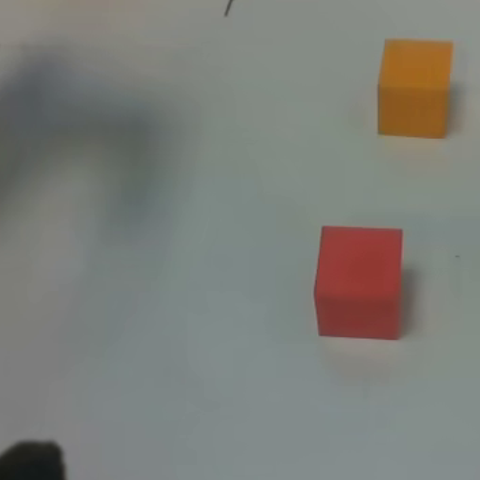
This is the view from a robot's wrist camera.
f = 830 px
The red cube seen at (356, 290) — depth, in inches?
approximately 15.1 in

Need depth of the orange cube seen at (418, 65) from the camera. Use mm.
approximately 477 mm

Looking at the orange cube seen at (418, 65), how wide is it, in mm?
approximately 39 mm

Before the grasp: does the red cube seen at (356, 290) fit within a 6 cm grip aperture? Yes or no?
yes

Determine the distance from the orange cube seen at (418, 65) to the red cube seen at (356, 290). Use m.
approximately 0.161 m

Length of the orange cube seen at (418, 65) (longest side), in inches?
approximately 2.2 in

